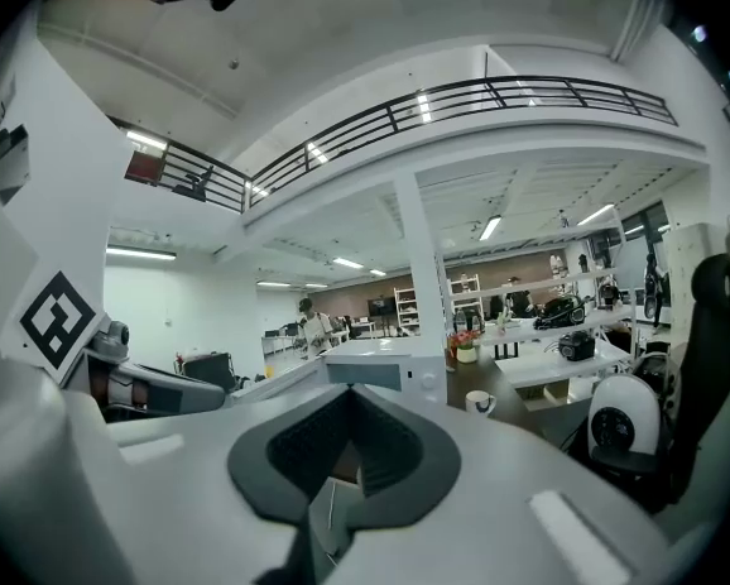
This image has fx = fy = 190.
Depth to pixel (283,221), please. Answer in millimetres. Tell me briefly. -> The camera is separated from pixel (283,221) by 2123 mm.
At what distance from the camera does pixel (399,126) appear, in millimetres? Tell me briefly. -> From the lens, pixel (399,126) is about 1855 mm away.
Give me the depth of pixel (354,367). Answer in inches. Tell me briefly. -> From where the picture was taken, pixel (354,367) is about 25.0 in away.
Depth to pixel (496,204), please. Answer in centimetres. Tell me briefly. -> The distance between the lens and pixel (496,204) is 264.6 cm.
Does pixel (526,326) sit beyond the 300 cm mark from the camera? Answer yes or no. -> No.
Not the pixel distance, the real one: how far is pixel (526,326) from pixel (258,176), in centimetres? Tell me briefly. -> Pixel (526,326) and pixel (258,176) are 406.0 cm apart.
